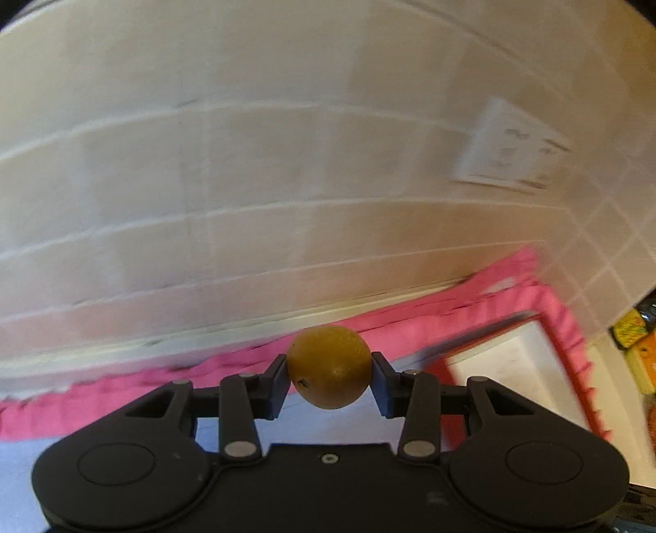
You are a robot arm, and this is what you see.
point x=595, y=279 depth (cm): 35.2
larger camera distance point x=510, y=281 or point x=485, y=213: point x=510, y=281
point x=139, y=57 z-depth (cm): 9.3
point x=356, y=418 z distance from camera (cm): 30.2
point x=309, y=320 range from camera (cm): 34.0
